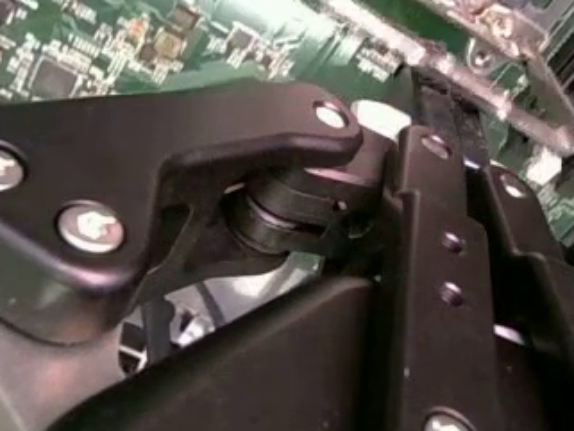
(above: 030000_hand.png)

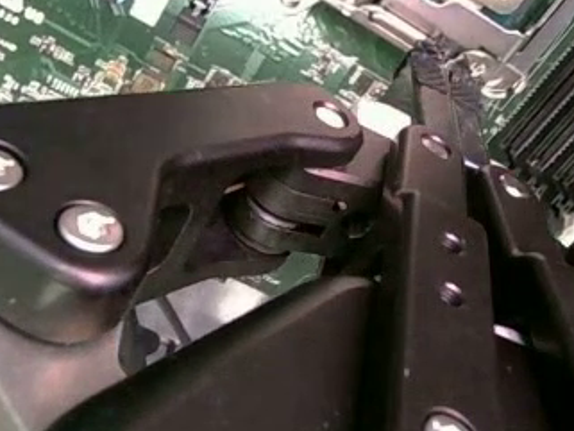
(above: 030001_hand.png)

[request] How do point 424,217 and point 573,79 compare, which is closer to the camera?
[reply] point 424,217
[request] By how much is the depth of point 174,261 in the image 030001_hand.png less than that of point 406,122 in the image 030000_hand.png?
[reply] 41 mm
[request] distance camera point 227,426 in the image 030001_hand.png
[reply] 65 mm
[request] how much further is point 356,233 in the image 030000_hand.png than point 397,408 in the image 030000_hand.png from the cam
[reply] 53 mm
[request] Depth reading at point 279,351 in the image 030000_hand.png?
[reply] 75 mm
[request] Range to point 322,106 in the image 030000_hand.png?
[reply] 116 mm
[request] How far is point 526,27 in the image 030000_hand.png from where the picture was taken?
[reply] 183 mm
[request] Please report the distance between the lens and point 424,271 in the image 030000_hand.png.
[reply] 85 mm
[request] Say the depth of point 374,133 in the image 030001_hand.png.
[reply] 126 mm
